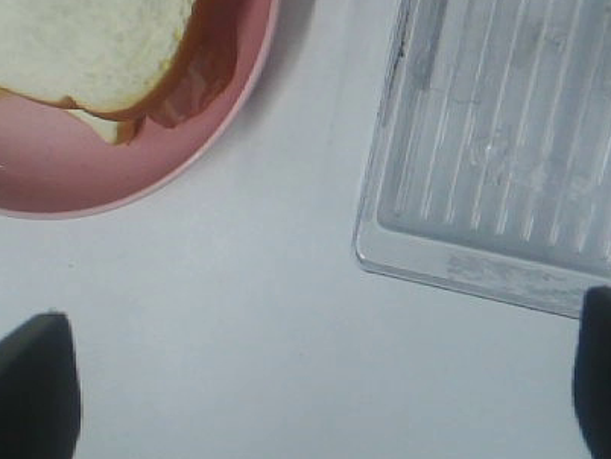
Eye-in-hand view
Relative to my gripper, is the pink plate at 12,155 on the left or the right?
left
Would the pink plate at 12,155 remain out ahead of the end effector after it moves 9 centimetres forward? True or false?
True
